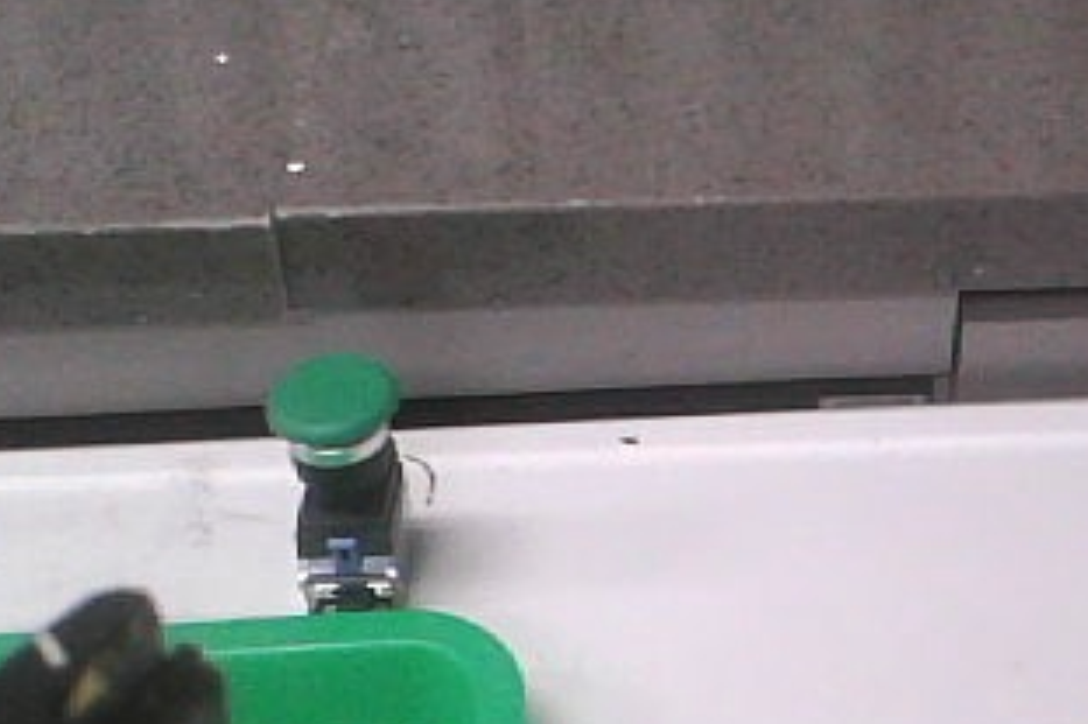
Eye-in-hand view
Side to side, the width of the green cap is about 4 cm.
